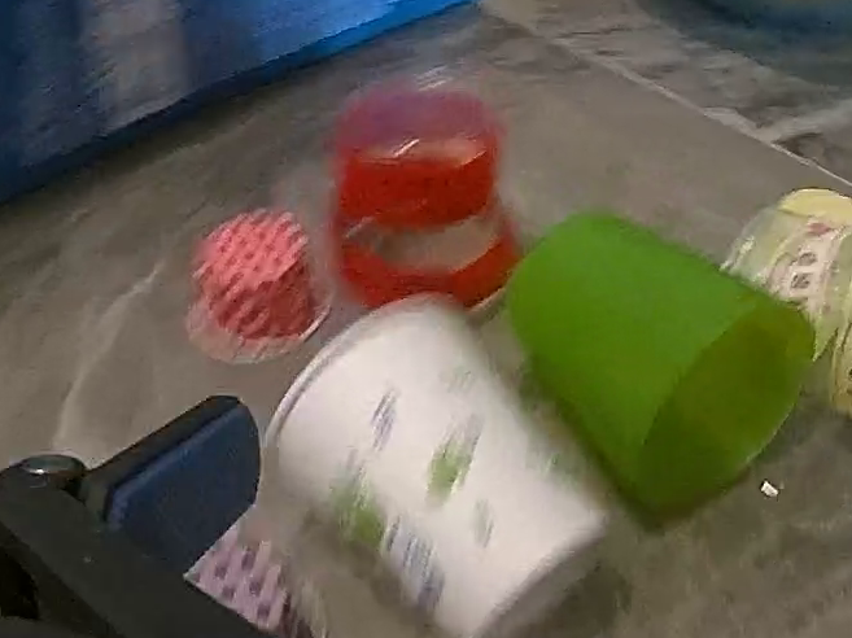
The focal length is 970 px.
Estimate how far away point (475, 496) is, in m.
0.228
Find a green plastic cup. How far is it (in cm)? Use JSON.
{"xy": [673, 362], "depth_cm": 26.3}
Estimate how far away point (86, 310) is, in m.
0.335
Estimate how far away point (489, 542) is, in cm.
22.2
